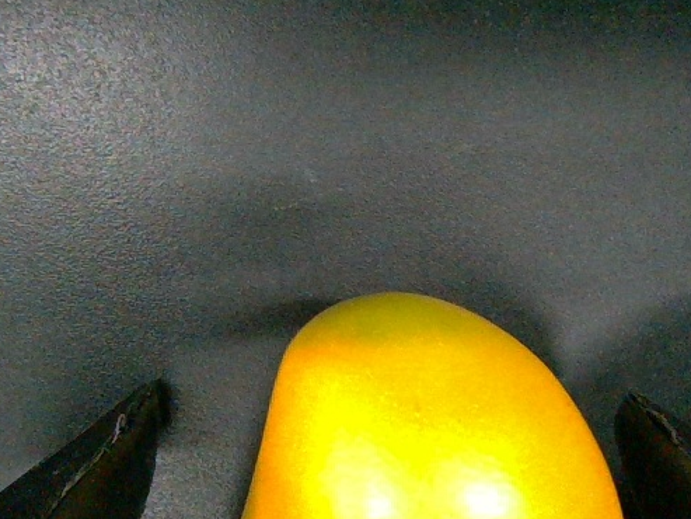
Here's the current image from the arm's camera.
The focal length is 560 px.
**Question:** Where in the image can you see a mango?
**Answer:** (425, 490)

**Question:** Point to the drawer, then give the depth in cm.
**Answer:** not in frame

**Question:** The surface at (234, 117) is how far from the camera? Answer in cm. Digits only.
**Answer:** 9.3

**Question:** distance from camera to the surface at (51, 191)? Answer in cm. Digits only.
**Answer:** 9.2

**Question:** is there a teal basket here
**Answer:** nope

